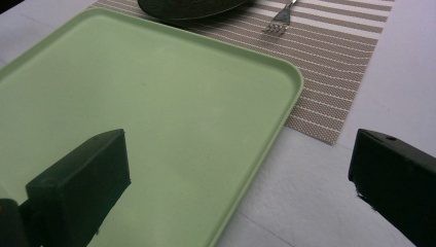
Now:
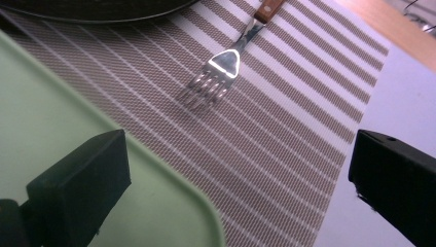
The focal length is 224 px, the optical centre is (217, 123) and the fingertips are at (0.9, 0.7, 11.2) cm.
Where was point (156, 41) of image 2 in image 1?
[244, 20]
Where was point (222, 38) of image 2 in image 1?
[277, 9]
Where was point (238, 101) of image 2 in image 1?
[294, 32]
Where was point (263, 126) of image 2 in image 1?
[314, 38]
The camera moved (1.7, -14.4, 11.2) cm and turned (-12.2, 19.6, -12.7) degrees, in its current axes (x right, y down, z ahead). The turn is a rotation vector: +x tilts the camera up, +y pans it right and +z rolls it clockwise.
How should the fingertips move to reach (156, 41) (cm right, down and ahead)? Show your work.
Match in image 1: (244, 20)
Lens distortion: small
With the camera's turn undone = (244, 20) rotated by (12.2, -19.6, 12.7) degrees = (196, -44)
Disparity in y = -44 − 41 = -85 px
Pixels from centre = -44 − 123 = -167 px
Depth = (focal length × move down − pixels from centre × move ahead) / disparity = (224 × (-14.4) − (-167) × 11.2) / (-85) = (-3225.6 − (-1870.4)) / (-85) = -1355.2 / (-85) = 15.9 cm
Right of the camera = (x − centre x) × depth / focal length = (156 − 217) × 15.9 / 224 = -4.3 cm
Down from the camera = (y − centre y) × depth / focal length = (41 − 123) × 15.9 / 224 = -5.8 cm
Offset = (right, down, depth) − fingertips = (-4.3, -5.8, 15.9) − (0.9, 0.7, 11.2) = (-5.2, -6.5, 4.7) cm
Between the fingers? no
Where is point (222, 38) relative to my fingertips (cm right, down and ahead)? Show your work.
Match in image 1: (277, 9)
Lens distortion: small
With the camera's turn undone = (277, 9) rotated by (12.2, -19.6, 12.7) degrees = (233, -41)
Disparity in y = -41 − 38 = -79 px
Pixels from centre = -41 − 123 = -164 px
Depth = (focal length × move down − pixels from centre × move ahead) / disparity = (224 × (-14.4) − (-164) × 11.2) / (-79) = (-3225.6 − (-1836.8)) / (-79) = -1388.8 / (-79) = 17.6 cm
Right of the camera = (x − centre x) × depth / focal length = (222 − 217) × 17.6 / 224 = 0.4 cm
Down from the camera = (y − centre y) × depth / focal length = (38 − 123) × 17.6 / 224 = -6.7 cm
Offset = (right, down, depth) − fingertips = (0.4, -6.7, 17.6) − (0.9, 0.7, 11.2) = (-0.5, -7.4, 6.4) cm
Between the fingers? no
